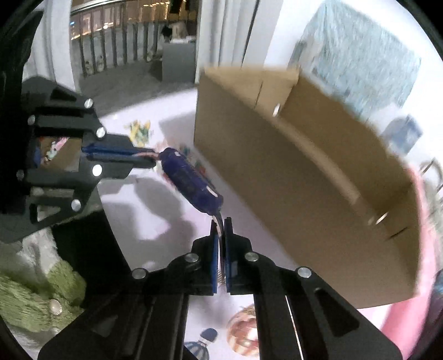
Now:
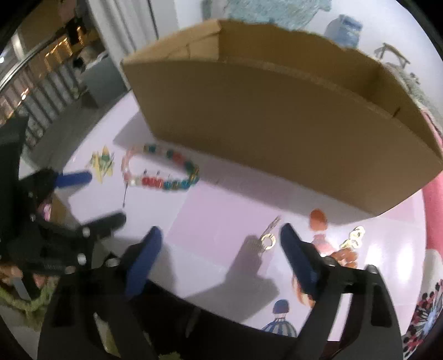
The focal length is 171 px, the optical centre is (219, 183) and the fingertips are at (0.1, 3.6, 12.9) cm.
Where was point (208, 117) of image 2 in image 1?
[241, 158]
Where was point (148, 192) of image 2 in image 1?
[163, 184]
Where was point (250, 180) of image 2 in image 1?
[244, 221]
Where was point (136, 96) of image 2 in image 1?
[198, 99]
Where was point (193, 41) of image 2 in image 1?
[268, 84]
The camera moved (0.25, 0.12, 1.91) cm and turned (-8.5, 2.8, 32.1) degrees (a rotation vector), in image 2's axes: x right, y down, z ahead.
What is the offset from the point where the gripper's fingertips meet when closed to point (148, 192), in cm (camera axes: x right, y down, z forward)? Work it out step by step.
In image 1: (163, 184)
Lens distortion: small
Corrected for the turn = (163, 184) rotated by (8.5, -2.8, -32.1) degrees = (157, 192)
Shift in x = 157 - 148 = 9 px, too small to triangulate
Estimated depth ≈ 16.9 cm
Right of the camera ≈ -7.5 cm
Down from the camera ≈ 1.0 cm
Offset = (right, down, depth) - fingertips = (-7.5, 1.0, 16.9) - (0.1, 3.6, 12.9) = (-7.6, -2.6, 4.0) cm
If I closed now, would that point be between the fingertips? no
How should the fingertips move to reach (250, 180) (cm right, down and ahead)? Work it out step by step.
In image 1: (244, 221)
Lens distortion: small
Corrected for the turn = (244, 221) rotated by (8.5, -2.8, -32.1) degrees = (245, 180)
Shift in x = 245 - 250 = -5 px, too small to triangulate
Estimated depth ≈ 16.7 cm
Right of the camera = (x - centre x) · depth / focal length = (250 - 219) · 16.7 / 171 = 3.0 cm
Down from the camera = (y - centre y) · depth / focal length = (180 - 183) · 16.7 / 171 = -0.3 cm
Offset = (right, down, depth) - fingertips = (3.0, -0.3, 16.7) - (0.1, 3.6, 12.9) = (2.9, -3.9, 3.8) cm
If I closed now, would that point be between the fingertips? no
